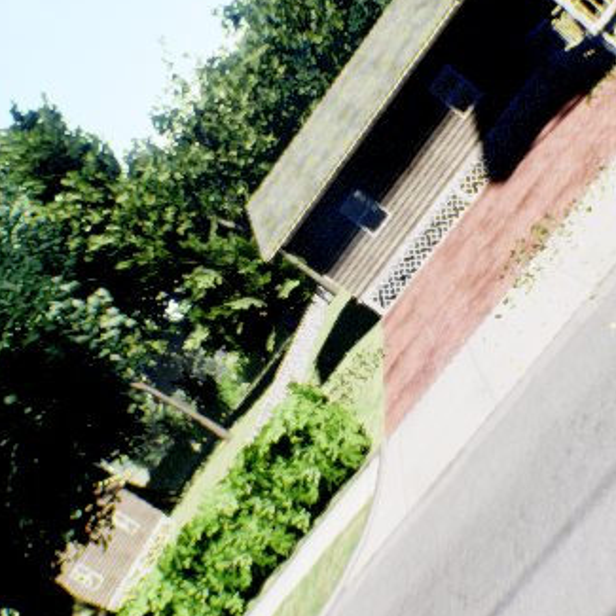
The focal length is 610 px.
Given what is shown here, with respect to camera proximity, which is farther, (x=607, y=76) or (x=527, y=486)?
(x=607, y=76)

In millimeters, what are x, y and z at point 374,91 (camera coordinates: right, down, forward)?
(2299, -7159, 19695)

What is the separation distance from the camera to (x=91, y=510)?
1676cm

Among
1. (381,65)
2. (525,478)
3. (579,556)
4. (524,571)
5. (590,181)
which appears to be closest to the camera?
(579,556)

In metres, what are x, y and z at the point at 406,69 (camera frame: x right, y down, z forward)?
(3.15, -7.44, 18.36)

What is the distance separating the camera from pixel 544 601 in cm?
508

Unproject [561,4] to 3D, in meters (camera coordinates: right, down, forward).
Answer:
(6.35, -7.58, 14.07)

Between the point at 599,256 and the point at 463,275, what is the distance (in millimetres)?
6825

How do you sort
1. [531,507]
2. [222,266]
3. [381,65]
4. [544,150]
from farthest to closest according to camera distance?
[222,266] → [381,65] → [544,150] → [531,507]

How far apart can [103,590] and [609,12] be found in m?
35.4

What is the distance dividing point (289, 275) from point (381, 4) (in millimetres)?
24313

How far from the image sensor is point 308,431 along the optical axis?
12.5 m

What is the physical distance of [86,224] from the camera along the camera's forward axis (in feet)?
143

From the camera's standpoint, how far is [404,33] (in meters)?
20.2

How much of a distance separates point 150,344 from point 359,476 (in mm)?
38858

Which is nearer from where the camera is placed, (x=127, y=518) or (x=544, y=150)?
(x=544, y=150)

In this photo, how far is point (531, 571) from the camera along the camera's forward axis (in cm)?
549

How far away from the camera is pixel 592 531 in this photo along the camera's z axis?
199 inches

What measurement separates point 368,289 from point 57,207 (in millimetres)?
26619

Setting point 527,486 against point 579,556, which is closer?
point 579,556

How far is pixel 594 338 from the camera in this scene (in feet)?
23.1

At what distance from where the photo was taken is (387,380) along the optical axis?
50.2 feet

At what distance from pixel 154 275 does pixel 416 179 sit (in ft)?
92.7
